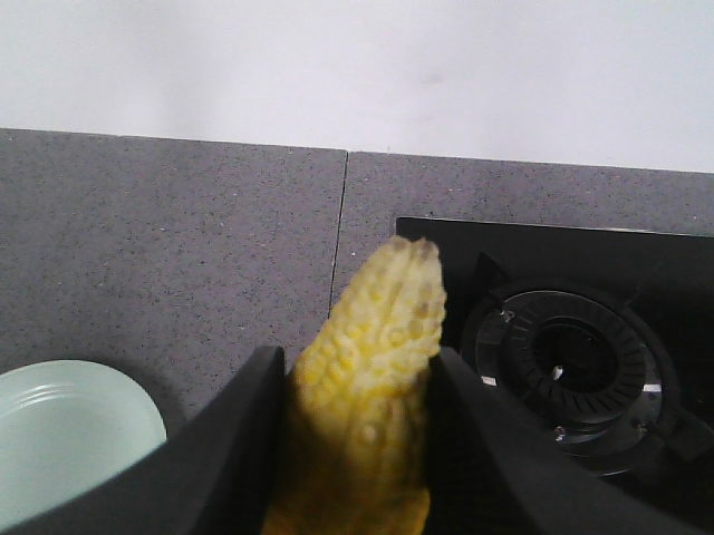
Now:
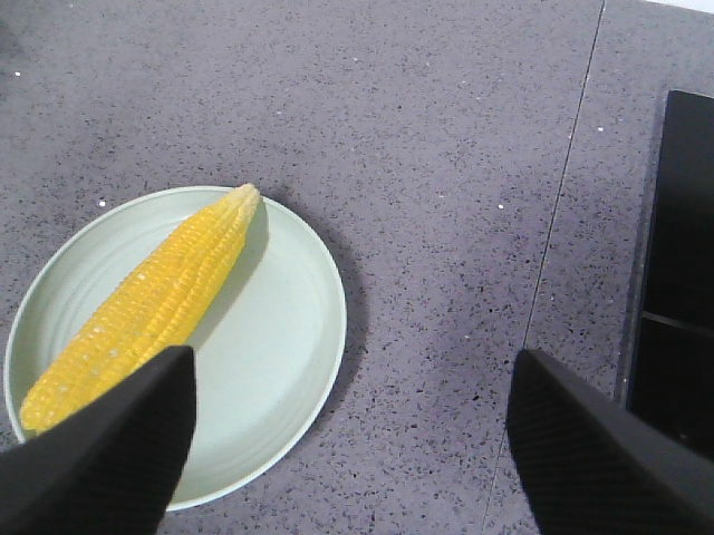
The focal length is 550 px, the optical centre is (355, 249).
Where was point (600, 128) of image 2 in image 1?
[353, 253]
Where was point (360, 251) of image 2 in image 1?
[181, 387]
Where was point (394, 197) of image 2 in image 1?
[204, 337]
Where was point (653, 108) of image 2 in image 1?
[387, 232]
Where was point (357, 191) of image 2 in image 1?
[174, 337]
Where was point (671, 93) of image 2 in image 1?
[398, 219]
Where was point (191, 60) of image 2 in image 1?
[17, 253]
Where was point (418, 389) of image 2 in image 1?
hidden
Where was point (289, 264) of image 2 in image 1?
[120, 412]
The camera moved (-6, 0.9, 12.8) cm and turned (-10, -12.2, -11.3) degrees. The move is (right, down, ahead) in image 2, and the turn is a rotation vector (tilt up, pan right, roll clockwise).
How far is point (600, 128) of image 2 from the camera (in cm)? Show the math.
Match in image 1: (353, 253)
Lens distortion: small
Without the rotation = (353, 253) rotated by (10, 12.2, 11.3) degrees = (481, 167)
Disparity in x = 481 - 600 = -119 px
Pixels from centre = 481 - 355 = 126 px
Depth = (focal length * move right - pixels from centre * move ahead) / disparity = (550 * (-6) - 126 * 12.8) / (-119) = (-3300 - 1612.8) / (-119) = -4912.8 / (-119) = 41.3 cm
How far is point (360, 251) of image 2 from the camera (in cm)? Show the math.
Match in image 1: (181, 387)
Lens distortion: small
Without the rotation = (181, 387) rotated by (10, 12.2, 11.3) degrees = (293, 262)
Disparity in x = 293 - 360 = -67 px
Pixels from centre = 293 - 355 = -62 px
Depth = (focal length * move right - pixels from centre * move ahead) / disparity = (550 * (-6) - (-62) * 12.8) / (-67) = (-3300 - (-793.6)) / (-67) = -2506.4 / (-67) = 37.4 cm
